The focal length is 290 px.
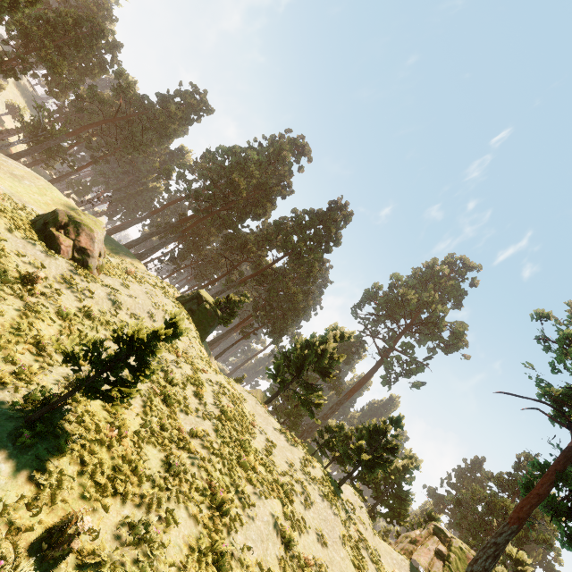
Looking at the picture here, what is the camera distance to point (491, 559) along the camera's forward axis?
1069 cm

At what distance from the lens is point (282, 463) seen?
14.6 metres

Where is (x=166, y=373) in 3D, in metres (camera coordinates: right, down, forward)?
(-5.44, 3.97, 13.04)

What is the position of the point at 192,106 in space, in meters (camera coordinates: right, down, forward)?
(-19.41, -37.24, 59.44)

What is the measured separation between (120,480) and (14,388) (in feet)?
10.8

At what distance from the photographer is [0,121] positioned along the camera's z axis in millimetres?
73938

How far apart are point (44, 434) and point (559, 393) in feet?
72.9

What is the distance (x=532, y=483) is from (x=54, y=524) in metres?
18.6

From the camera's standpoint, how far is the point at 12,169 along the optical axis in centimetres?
3631

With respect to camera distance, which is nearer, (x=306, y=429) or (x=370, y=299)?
(x=306, y=429)

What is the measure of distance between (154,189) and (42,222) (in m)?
69.5

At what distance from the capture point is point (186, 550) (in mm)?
6547

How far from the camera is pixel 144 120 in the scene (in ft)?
172

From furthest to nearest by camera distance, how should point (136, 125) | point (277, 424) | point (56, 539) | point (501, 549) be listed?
point (136, 125), point (277, 424), point (501, 549), point (56, 539)

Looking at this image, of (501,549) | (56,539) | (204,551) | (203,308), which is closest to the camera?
(56,539)

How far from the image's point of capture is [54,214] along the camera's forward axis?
15250 millimetres

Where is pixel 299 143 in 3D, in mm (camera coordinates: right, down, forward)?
(2803, -28847, 57875)

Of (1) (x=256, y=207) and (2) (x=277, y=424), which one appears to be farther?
(1) (x=256, y=207)

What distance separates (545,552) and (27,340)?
10280 cm

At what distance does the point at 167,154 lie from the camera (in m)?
76.8

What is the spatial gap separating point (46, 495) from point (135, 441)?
2.97 meters

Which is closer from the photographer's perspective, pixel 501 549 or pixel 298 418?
pixel 501 549

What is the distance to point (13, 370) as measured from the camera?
7508 mm
